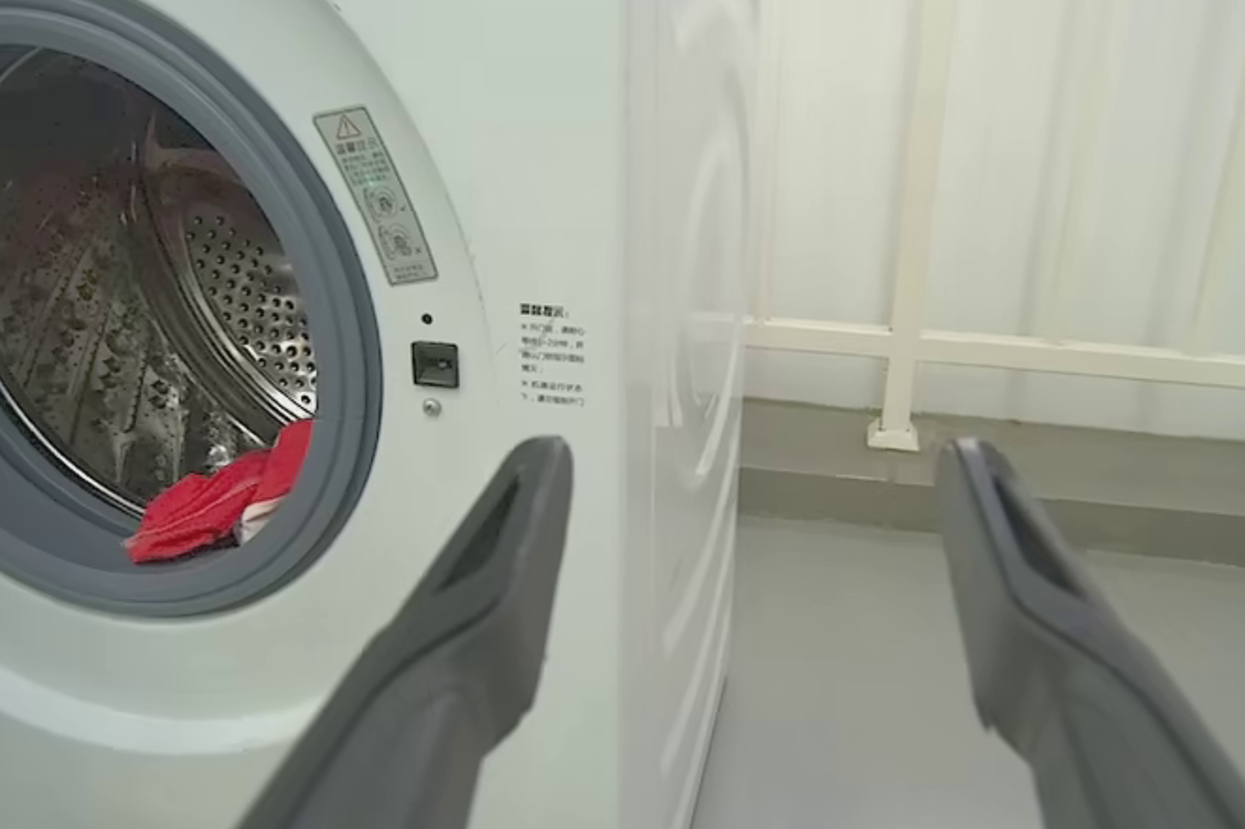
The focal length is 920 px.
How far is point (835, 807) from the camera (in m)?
0.789
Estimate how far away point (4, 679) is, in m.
0.538
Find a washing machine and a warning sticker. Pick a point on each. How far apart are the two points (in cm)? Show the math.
Washing machine: at (144, 8), depth ≈ 40.7 cm
Warning sticker: at (370, 172), depth ≈ 41.6 cm
Offset across the image ≈ 12.3 cm
Depth offset = 41.6 - 40.7 = 0.9 cm
Straight-line distance = sqrt(offset across the image^2 + depth offset^2) = sqrt(12.3^2 + 0.9^2) = 12.3 cm
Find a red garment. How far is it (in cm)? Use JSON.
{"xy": [193, 517], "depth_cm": 55.2}
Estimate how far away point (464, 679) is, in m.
0.073
